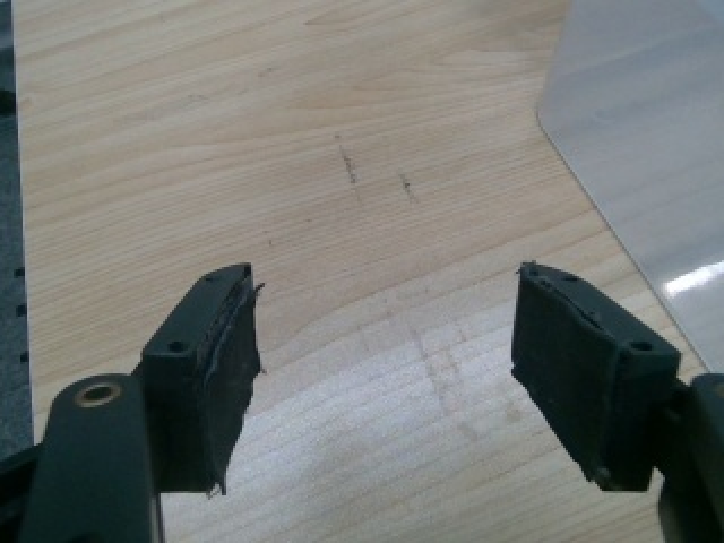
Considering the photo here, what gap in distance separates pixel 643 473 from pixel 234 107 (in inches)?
8.88

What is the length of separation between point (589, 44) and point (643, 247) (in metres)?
0.08

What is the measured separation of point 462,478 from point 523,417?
30mm

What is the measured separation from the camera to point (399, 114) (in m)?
0.23

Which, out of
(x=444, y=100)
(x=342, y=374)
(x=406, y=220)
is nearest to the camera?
(x=342, y=374)

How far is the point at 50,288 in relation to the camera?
7.98 inches

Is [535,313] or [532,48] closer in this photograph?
[535,313]

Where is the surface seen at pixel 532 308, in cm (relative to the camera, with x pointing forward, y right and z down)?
(9.7, 3.3, 0.7)

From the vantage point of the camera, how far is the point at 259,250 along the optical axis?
20.5 centimetres

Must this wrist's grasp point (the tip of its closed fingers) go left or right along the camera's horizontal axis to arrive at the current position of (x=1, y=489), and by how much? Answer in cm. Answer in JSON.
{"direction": "left", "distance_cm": 4.8}

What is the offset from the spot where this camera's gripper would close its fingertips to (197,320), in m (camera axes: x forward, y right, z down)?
(-0.038, -0.029, 0.000)

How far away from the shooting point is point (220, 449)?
76 millimetres

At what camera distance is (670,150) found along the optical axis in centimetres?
15.9

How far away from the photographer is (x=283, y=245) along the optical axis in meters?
0.21

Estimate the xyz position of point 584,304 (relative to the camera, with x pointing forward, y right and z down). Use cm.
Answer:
(8.5, 3.8, 0.6)

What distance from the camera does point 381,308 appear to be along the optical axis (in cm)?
19.1

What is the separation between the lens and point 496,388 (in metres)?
0.18

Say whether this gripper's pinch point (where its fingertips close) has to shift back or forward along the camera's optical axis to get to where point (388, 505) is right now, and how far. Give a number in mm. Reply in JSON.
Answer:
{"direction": "forward", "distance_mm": 47}

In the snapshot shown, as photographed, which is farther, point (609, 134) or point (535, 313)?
point (609, 134)

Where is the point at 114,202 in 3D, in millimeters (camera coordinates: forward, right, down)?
(220, -114, -32)

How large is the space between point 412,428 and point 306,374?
0.04 metres

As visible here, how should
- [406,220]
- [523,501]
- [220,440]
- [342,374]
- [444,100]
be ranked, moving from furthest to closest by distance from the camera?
[444,100] > [406,220] > [342,374] > [523,501] > [220,440]

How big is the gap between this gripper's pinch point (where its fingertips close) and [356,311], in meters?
0.08

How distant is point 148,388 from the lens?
6.7cm

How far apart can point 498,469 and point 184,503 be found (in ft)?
0.35

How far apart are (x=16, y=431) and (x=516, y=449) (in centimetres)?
87.1

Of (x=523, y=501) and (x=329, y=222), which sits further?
(x=329, y=222)
